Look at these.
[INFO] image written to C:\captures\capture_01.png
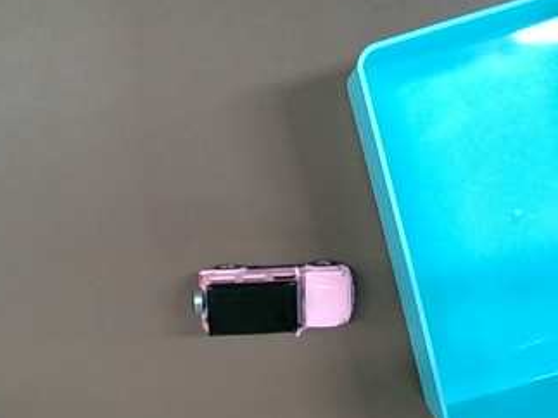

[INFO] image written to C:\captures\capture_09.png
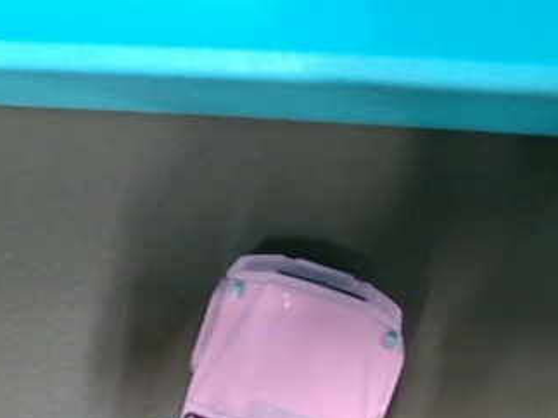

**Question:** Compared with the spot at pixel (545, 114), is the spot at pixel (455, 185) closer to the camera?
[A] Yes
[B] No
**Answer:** B

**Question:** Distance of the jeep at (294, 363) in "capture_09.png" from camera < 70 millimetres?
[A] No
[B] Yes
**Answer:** A

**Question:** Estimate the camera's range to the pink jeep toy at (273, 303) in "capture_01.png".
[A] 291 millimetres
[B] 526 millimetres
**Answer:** B

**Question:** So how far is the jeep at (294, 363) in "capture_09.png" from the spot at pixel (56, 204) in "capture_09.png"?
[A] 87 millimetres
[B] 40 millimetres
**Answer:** A

